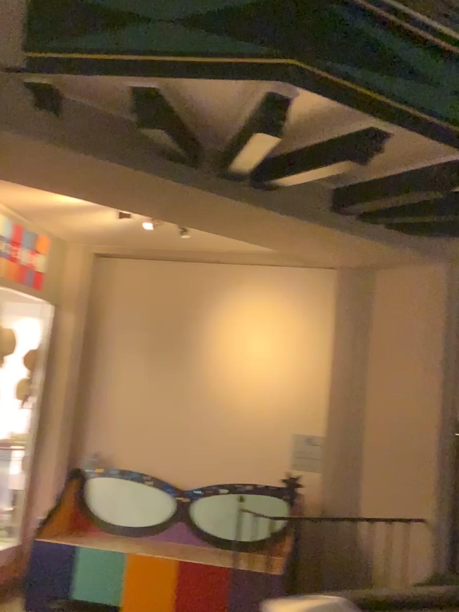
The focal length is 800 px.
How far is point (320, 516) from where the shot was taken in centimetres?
492

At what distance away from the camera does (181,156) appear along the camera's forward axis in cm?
385

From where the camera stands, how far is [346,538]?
4.73 m

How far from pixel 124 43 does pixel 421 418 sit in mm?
2934

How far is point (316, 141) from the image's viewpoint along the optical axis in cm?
359

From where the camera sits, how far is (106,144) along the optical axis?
362cm

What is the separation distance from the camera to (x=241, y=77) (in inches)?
125

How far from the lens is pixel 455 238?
470 cm

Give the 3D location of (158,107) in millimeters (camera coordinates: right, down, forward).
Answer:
(-322, -905, 3609)

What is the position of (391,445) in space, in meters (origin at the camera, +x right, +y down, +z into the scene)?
(1.01, 0.87, 5.01)

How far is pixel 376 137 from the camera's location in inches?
141

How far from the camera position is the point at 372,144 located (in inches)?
143

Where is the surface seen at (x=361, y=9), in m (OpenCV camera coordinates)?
(0.56, -1.27, 3.37)
